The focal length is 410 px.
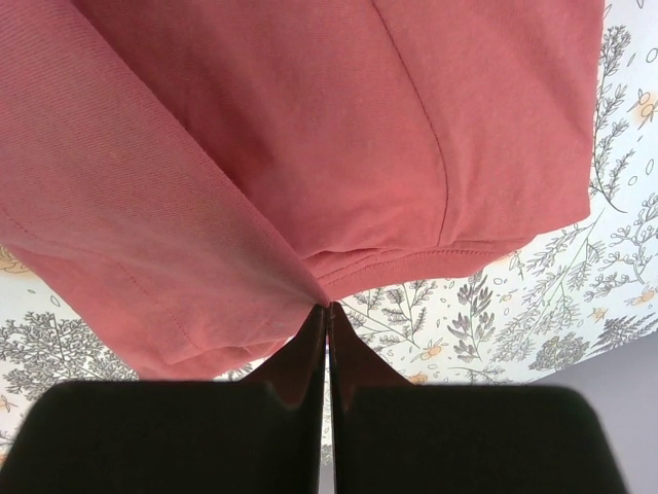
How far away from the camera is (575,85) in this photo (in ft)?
0.605

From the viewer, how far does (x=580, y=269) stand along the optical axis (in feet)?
0.955

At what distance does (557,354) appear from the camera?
0.365 m

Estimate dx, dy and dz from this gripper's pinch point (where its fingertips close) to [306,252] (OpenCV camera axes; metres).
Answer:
(-0.010, -0.019, 0.054)

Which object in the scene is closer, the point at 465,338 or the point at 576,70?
the point at 576,70

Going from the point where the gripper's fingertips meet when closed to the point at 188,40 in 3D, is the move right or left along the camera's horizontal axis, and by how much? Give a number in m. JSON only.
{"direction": "left", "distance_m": 0.047}

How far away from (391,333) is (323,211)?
0.423 ft

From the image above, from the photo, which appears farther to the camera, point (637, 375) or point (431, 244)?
point (637, 375)

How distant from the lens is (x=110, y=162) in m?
0.115

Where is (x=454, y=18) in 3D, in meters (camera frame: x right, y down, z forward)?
(0.049, -0.090, 0.155)

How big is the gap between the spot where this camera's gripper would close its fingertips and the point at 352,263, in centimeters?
8.0

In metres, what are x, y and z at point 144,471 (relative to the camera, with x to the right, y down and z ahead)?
(-0.014, 0.016, 0.029)

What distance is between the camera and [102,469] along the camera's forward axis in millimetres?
29

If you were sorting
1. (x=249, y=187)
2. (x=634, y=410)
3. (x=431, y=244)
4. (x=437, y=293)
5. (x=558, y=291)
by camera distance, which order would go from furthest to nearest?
(x=634, y=410), (x=558, y=291), (x=437, y=293), (x=431, y=244), (x=249, y=187)

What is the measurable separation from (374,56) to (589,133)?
0.403 ft

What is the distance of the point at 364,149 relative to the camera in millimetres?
180

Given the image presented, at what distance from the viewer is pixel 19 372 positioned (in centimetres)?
22.6

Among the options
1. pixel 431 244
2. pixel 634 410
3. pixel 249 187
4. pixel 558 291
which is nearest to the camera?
pixel 249 187

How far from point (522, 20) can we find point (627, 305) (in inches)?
11.24

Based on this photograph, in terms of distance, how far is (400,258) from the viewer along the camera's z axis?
23.3 centimetres

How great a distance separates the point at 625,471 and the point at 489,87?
0.366 metres

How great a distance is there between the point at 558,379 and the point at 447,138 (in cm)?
32.7

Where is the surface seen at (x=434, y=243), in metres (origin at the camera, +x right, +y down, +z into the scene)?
(0.059, -0.005, 0.226)

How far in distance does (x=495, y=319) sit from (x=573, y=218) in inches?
4.20

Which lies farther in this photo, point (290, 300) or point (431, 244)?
point (431, 244)

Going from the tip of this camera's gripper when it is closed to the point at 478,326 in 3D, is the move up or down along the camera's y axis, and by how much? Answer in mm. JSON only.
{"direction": "down", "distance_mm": 38}

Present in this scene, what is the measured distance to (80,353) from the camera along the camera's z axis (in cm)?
22.8
